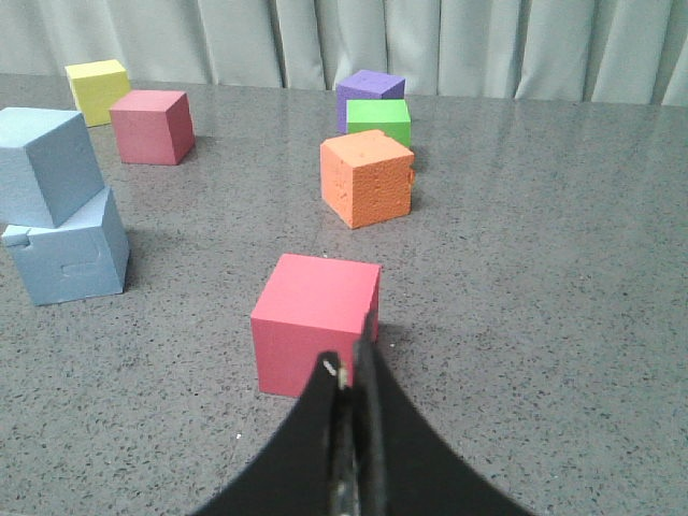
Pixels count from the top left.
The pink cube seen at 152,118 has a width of eight centimetres.
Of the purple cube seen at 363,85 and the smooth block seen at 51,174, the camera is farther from the purple cube.
